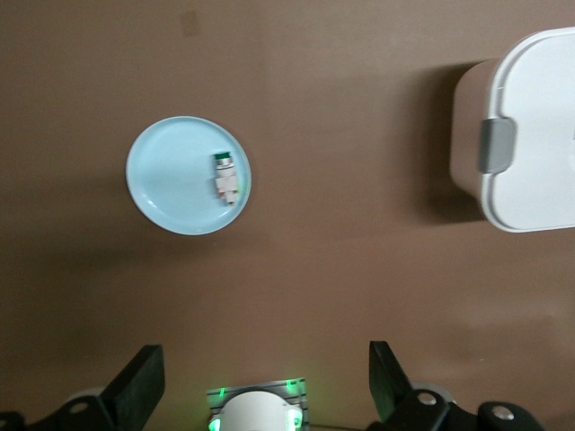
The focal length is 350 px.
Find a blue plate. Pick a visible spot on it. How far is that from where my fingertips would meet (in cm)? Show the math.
Where the fingertips would meet: at (268, 350), depth ≈ 16.4 cm
Blue plate: at (171, 193), depth ≈ 54.5 cm
Ahead = object depth - fingertip depth = 54.5 - 16.4 = 38.1 cm
Right of the fingertips ≈ -17.7 cm
Down from the fingertips ≈ -10.3 cm
Total distance = √(ahead² + right² + down²) = √(38.1² + (-17.7)² + (-10.3)²) = 43.3 cm
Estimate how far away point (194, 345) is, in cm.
64.9
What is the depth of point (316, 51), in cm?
49.9
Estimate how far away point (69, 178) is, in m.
0.531
